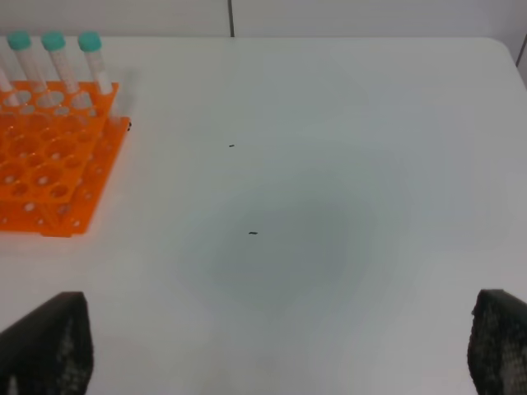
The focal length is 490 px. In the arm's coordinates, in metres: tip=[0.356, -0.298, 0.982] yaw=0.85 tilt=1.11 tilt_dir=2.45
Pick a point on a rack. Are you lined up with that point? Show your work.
Rack: pixel (49, 160)
Spot straight below the gripper: below the image
Offset right in the image ≈ -0.211 m
Offset up in the image ≈ 0.277 m
Image right, in the arm's axes = (cos(yaw), sin(yaw)) = (cos(0.85), sin(0.85)) = (0.660, 0.751)
Image up, in the arm's axes = (-sin(yaw), cos(yaw)) = (-0.751, 0.660)
Move = offset right × image right + offset up × image up = -0.211 × (0.660, 0.751) + 0.277 × (-0.751, 0.660) = (-0.347, 0.024) m
Target = tip + move = (0.356, -0.298) + (-0.347, 0.024) = (0.009, -0.274) m
Distance to move = √((-0.347)² + 0.024²) = 0.348 m
Lined up (within 0.02 m)? 0.348 ≥ 0.02, so no
